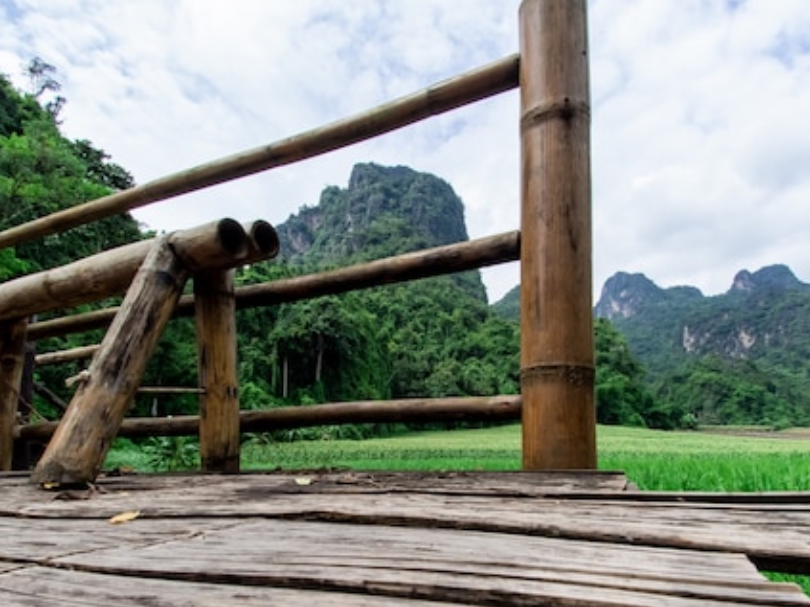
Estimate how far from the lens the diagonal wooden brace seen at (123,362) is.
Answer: 1.25 metres
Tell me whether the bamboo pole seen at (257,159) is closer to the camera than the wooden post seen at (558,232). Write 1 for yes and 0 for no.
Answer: 0
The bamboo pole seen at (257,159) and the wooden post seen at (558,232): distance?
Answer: 0.78 metres
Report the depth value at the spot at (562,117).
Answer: 1.25 metres
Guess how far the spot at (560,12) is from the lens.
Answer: 1.27 metres
